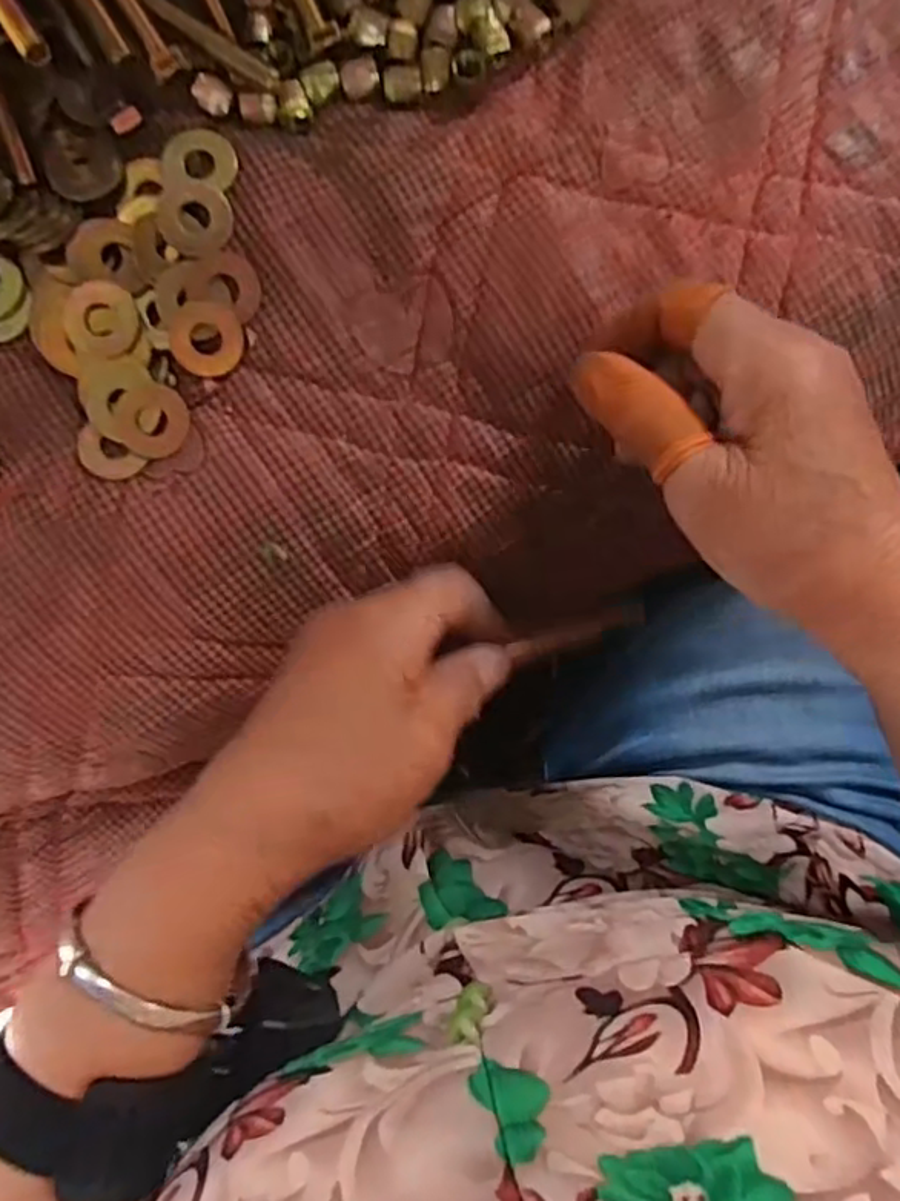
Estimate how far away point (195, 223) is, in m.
0.288
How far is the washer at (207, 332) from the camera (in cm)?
29.2
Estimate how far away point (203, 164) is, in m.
0.290
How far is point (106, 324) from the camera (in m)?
0.283
